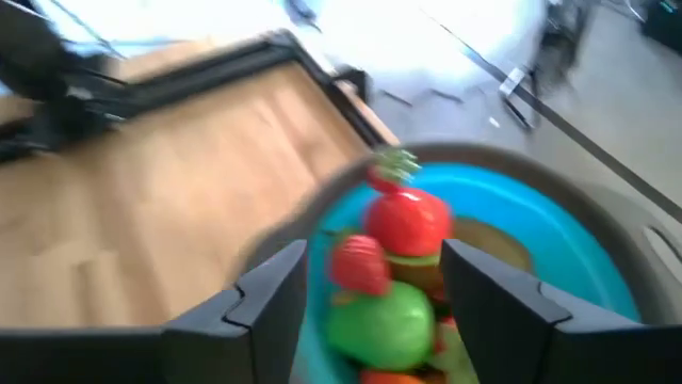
Q: How far sideways must you move the gripper to be aligned with the blue bowl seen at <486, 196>? [m]
A: 0.085 metres to the right
Q: Estimate how far the red strawberry seen at <360, 273> sits to the left or right of the gripper tips. [m]
A: 0.004 metres to the left
Q: How far back from the lens is the blue bowl? [m]
A: 0.239 metres
Q: Teleop check: in the wrist view, should I jog up or down to line up with the red strawberry seen at <360, 273>, and how far? [m]
A: 0.048 metres down
Q: How much more forward travel do the fingers need to be level with the red strawberry seen at <360, 273>? [m]
A: 0.058 metres
